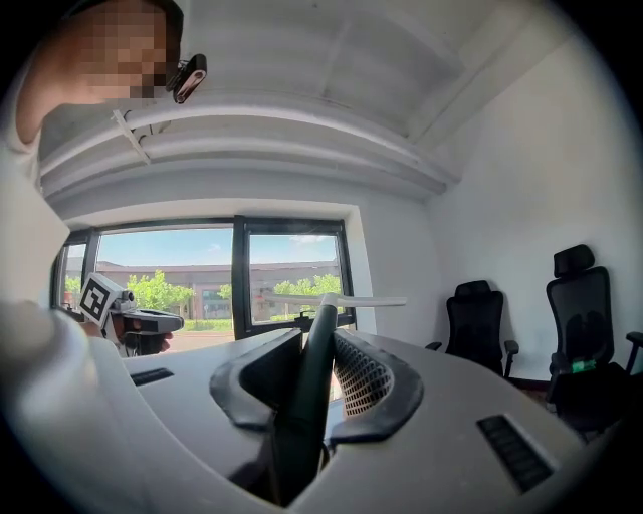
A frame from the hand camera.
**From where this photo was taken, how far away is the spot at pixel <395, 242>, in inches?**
It's roughly 49.3 inches from the lens.

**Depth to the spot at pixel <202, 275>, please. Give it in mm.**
Depth: 1040 millimetres.

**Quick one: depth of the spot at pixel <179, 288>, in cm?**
Approximately 95.1 centimetres.

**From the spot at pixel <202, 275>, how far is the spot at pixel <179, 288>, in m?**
roughly 0.231 metres

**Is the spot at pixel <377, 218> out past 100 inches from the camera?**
No

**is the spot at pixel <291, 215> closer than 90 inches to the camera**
Yes

